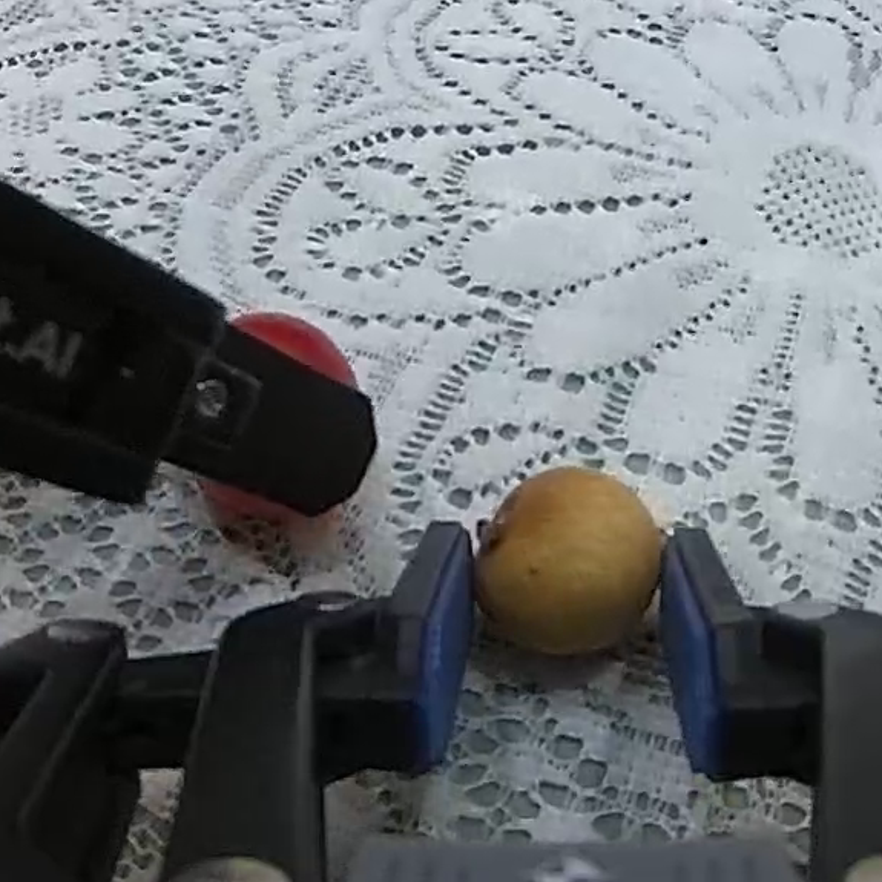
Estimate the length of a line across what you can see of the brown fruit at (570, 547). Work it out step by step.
Actual size ≈ 2.4 cm
Edges: (549, 654), (586, 469)
Apparent size = sqrt((586 - 549)^2 + (654 - 469)^2) = 189 px
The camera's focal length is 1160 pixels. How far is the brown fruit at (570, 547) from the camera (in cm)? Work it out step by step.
Distance from the camera = focal length * actual size / apparent size = 1160 * 2.4 / 189 = 14.7 cm
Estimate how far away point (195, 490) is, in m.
0.179
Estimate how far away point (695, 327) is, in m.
0.213
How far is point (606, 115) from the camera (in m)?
0.256
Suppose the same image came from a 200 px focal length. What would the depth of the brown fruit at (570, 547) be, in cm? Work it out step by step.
Distance from the camera = focal length * actual size / apparent size = 200 * 2.4 / 189 = 2.5 cm
